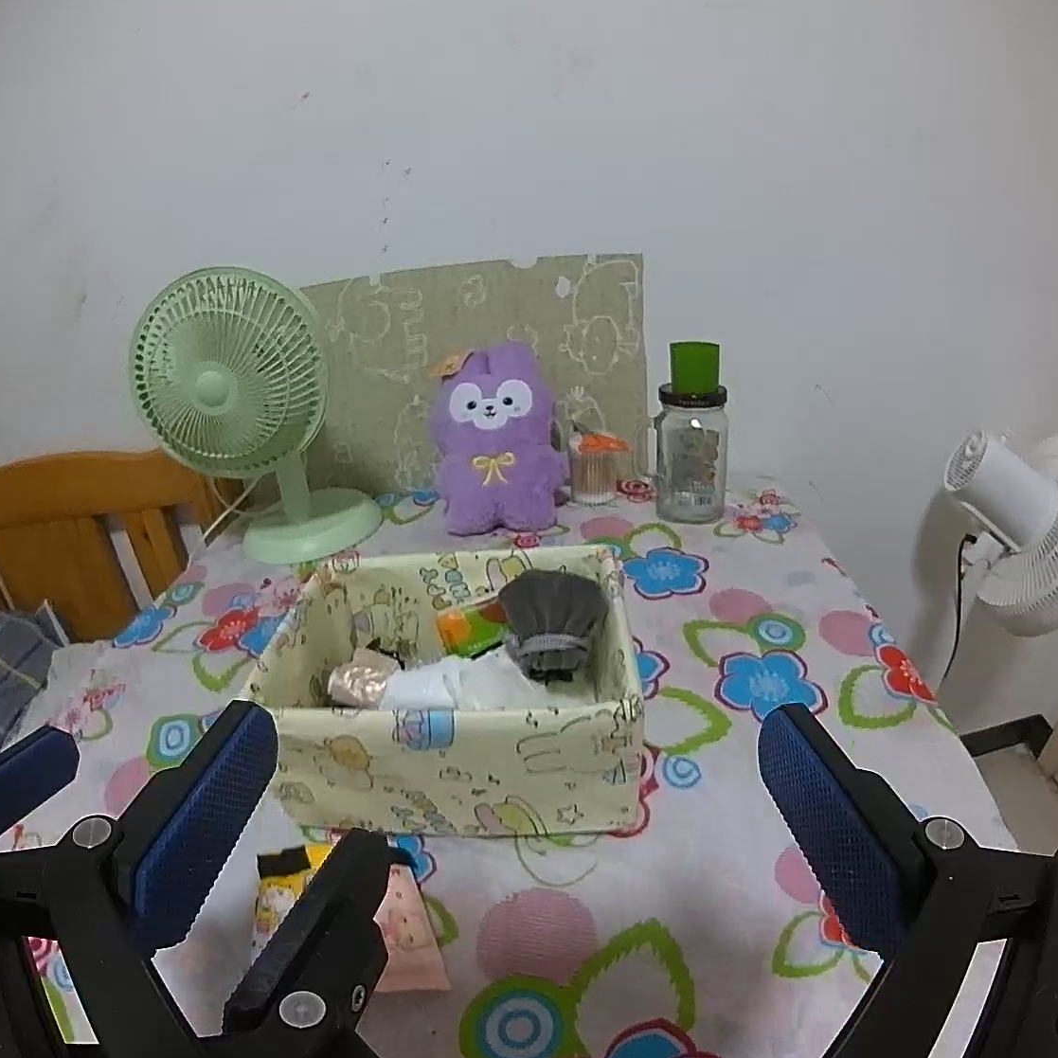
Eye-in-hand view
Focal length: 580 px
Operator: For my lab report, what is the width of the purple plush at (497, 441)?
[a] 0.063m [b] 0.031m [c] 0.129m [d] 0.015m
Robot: [c] 0.129m
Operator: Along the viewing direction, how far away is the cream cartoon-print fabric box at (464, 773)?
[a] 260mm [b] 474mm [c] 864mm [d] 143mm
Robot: [a] 260mm
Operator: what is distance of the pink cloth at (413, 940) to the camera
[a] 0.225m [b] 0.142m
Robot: [a] 0.225m
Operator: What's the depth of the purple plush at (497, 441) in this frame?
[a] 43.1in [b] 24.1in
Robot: [b] 24.1in
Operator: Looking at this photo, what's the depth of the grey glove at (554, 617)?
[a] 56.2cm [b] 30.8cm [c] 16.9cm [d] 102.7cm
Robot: [b] 30.8cm
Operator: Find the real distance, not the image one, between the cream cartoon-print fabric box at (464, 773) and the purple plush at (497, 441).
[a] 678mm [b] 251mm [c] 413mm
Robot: [c] 413mm
